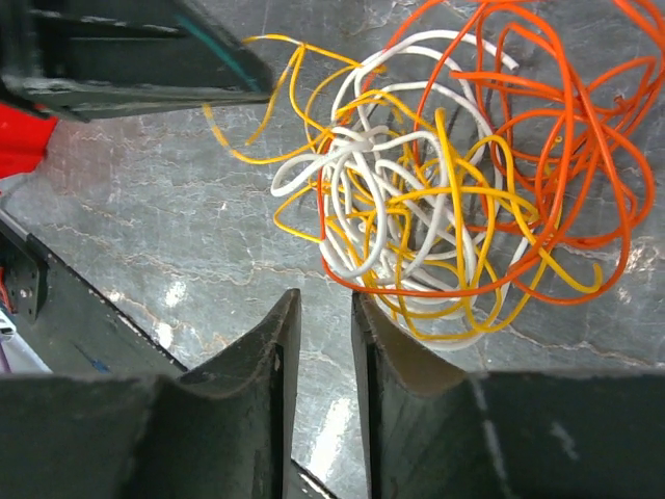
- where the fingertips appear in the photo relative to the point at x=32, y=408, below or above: Above
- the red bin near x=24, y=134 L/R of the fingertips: Left
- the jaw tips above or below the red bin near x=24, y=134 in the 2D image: Below
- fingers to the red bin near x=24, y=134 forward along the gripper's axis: 21.5 cm
